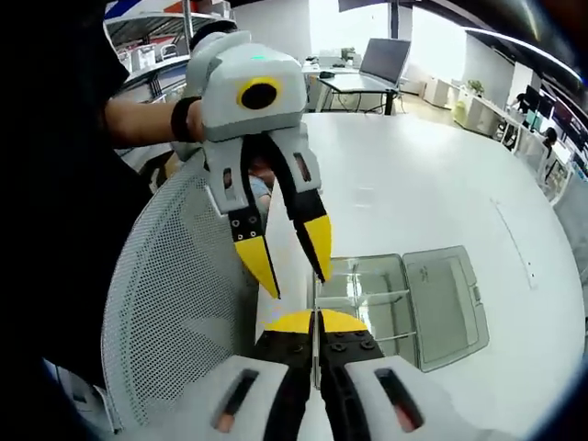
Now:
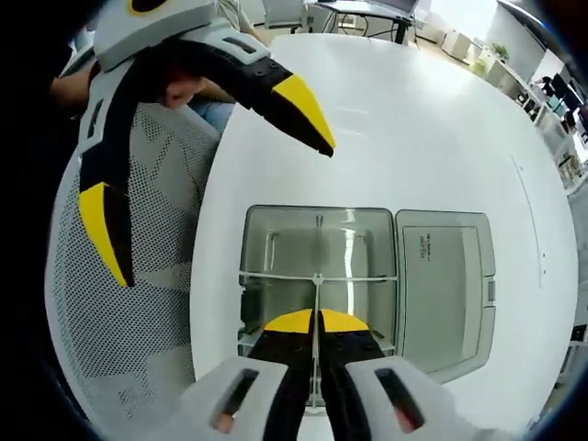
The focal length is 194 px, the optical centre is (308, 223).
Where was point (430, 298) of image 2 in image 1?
[433, 305]
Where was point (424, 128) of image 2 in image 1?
[415, 191]
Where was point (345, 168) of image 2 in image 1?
[364, 231]
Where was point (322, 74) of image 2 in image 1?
[335, 155]
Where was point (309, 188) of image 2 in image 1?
[341, 247]
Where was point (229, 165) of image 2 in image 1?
[278, 232]
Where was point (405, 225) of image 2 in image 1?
[408, 263]
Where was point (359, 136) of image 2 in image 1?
[370, 206]
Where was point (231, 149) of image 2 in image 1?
[276, 219]
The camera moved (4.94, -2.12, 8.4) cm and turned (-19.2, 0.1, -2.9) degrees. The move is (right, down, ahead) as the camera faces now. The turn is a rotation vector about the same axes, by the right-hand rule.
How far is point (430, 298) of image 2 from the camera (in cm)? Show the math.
In image 1: (433, 305)
Lens distortion: too large to triangulate
Depth by eye ≈ 13.4 cm
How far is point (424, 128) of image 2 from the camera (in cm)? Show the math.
In image 1: (415, 191)
Lens distortion: too large to triangulate
Depth by eye ≈ 23.6 cm
